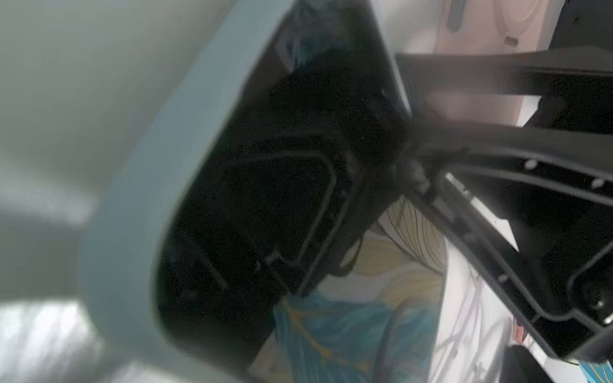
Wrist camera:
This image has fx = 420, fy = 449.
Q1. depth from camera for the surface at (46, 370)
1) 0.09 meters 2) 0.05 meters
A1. 1

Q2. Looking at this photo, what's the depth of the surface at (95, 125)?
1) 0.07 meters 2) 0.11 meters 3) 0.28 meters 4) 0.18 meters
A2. 1

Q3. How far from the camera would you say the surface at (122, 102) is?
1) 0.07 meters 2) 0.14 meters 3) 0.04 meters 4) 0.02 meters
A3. 1

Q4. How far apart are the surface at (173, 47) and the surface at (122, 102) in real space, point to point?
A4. 0.01 meters.

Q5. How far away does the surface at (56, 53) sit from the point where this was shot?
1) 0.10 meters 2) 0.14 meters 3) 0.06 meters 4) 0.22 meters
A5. 3

